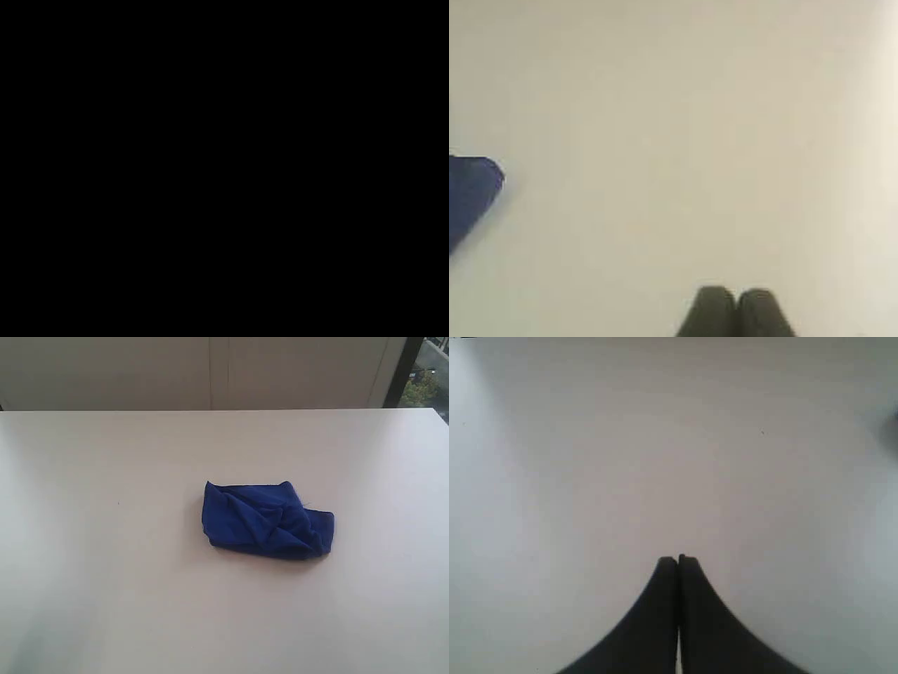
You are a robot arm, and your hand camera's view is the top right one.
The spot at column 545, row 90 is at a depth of 47.6 centimetres.
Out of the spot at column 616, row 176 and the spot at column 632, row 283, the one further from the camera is the spot at column 616, row 176.
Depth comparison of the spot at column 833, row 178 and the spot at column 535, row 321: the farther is the spot at column 833, row 178.
